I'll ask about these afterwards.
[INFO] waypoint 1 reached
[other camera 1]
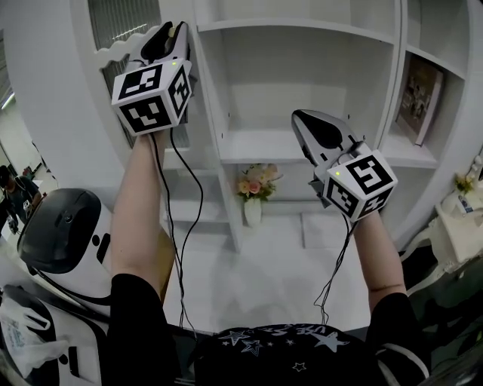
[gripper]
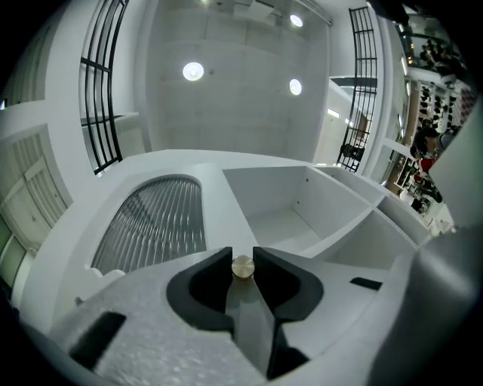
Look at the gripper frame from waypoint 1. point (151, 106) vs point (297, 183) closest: point (297, 183)
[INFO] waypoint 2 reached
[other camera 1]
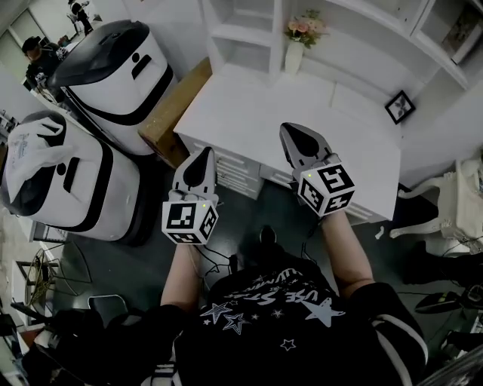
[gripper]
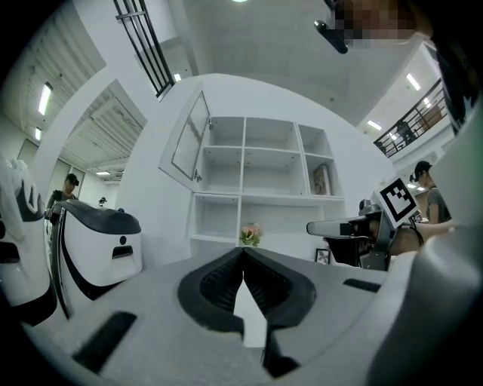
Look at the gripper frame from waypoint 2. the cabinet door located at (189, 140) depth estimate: 1.8 ft
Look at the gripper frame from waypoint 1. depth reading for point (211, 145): 13.1 ft
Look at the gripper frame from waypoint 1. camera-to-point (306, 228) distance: 1.6 ft
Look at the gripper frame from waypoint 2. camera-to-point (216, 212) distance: 2.8 ft
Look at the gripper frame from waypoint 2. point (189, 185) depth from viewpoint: 1.9 ft
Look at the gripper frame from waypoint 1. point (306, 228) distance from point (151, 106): 13.4 ft
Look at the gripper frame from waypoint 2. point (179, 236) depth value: 2.6 ft
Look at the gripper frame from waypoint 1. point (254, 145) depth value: 14.4 ft
